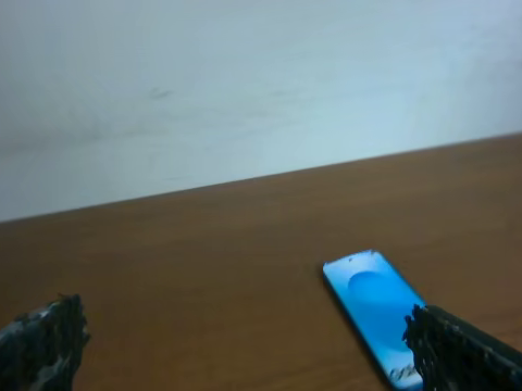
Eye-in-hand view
how far sideways is the phone from the tool tip
A) 12.7 centimetres to the left
B) 12.7 centimetres to the right
B)
how much further does the gripper need to advance to be level with the phone
A) 13.1 centimetres
B) 52.3 centimetres
C) 33.0 centimetres
D) 20.8 centimetres
D)
